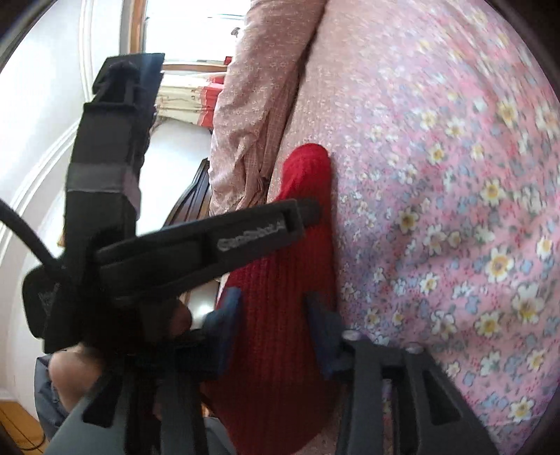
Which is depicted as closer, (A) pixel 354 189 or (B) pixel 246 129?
(A) pixel 354 189

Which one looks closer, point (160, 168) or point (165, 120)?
point (160, 168)

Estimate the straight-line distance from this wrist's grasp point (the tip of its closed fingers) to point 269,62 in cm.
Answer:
41.9

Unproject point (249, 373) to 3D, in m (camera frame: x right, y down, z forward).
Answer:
(-0.011, 0.067, 0.091)

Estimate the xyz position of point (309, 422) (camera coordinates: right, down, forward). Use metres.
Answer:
(0.022, 0.101, 0.085)

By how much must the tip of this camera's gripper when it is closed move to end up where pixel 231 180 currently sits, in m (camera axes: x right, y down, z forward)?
(-0.106, -0.194, 0.421)

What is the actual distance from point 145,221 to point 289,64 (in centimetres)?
170.2

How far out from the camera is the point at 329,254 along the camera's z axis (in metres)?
0.145

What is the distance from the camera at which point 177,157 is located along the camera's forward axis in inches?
79.59

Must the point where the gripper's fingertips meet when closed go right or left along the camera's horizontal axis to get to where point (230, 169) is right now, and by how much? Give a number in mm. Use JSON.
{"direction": "left", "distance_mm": 107}

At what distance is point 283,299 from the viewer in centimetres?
11.4

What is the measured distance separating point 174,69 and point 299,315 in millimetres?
2950

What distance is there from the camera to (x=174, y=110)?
213.4 cm

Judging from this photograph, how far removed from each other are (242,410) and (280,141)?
18.79 inches

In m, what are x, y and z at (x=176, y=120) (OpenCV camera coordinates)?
(-1.236, -1.564, 2.303)

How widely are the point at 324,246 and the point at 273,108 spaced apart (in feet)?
1.170

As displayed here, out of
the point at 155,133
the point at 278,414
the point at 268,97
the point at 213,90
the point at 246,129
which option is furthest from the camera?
the point at 155,133

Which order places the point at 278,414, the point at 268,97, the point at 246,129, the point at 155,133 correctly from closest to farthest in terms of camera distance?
1. the point at 278,414
2. the point at 268,97
3. the point at 246,129
4. the point at 155,133

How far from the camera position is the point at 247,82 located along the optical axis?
35.1 cm

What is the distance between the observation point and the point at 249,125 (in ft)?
1.355

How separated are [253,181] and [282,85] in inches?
9.71

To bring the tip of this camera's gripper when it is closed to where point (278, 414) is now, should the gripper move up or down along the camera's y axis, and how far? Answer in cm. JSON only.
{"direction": "down", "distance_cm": 5.4}

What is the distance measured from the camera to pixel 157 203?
1709 millimetres

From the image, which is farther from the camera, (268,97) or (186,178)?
(186,178)

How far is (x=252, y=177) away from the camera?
1.676ft

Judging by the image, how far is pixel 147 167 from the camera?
6.125 ft
